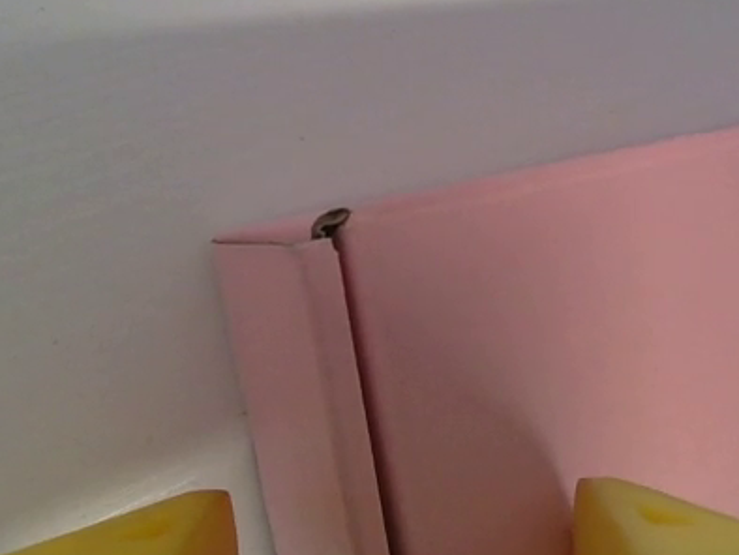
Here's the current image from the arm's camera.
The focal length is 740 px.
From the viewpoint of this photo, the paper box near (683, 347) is 11 cm away.
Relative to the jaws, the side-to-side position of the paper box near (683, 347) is 4 cm to the right.
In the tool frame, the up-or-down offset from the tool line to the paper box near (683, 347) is 1 cm up.
